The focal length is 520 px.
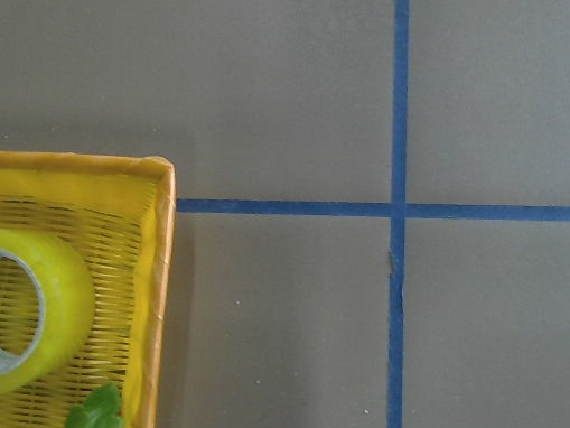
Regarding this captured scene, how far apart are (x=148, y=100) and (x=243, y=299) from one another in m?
0.17

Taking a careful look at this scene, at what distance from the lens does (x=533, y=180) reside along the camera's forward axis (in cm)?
36.4

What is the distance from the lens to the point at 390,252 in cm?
37.0

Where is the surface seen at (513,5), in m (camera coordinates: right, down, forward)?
(0.163, -0.150, 0.370)

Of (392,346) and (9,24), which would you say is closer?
(392,346)

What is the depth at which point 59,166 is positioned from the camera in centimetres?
32.6

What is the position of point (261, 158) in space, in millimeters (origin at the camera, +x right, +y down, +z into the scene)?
(-17, -41, 381)

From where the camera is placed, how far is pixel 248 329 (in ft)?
1.23

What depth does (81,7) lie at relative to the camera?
400mm

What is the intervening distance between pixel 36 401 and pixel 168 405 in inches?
3.90

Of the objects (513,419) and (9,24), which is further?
(9,24)

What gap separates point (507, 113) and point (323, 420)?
0.832ft

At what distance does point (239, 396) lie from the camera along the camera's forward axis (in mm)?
373

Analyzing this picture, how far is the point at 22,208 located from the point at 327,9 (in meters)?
0.27

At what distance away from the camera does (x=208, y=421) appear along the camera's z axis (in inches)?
14.70

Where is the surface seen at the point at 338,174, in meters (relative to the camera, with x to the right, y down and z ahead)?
(0.039, -0.029, 0.376)

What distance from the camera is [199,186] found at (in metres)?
0.38

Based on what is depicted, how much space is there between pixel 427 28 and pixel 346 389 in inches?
10.43

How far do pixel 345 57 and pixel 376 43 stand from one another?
2.5 cm

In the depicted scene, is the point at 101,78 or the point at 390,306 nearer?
the point at 390,306

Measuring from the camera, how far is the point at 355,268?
371 millimetres
